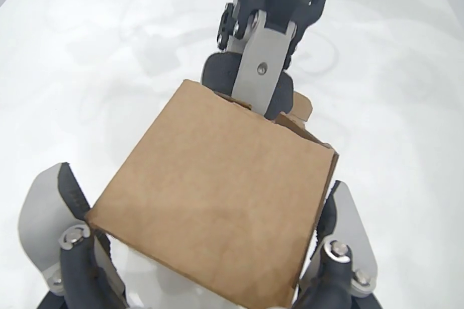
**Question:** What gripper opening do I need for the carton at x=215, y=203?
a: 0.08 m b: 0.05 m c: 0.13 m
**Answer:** a

